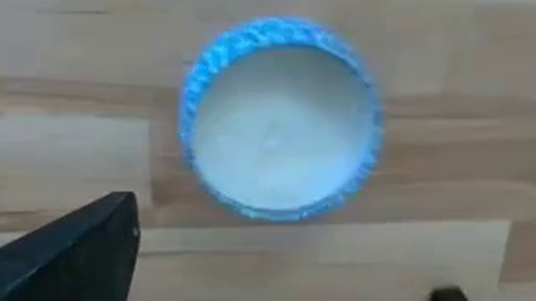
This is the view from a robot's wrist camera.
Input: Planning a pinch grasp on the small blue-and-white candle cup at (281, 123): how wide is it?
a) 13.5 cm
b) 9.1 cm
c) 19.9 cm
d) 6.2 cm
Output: d
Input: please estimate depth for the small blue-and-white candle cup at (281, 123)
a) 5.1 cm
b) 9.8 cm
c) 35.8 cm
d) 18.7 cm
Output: d
